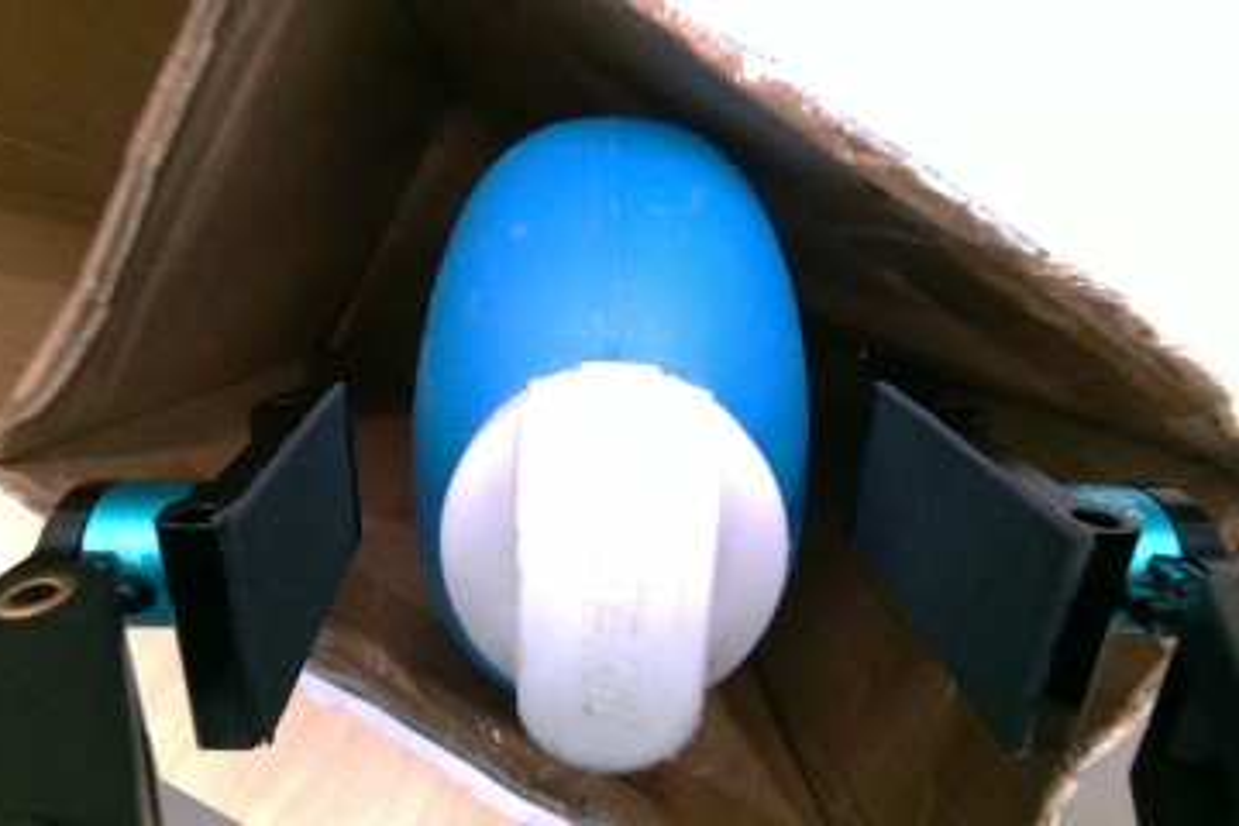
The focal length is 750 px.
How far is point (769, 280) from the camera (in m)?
0.093
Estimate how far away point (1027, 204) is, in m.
0.245
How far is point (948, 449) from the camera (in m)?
0.083
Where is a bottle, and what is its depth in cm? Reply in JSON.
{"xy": [614, 387], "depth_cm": 6.0}
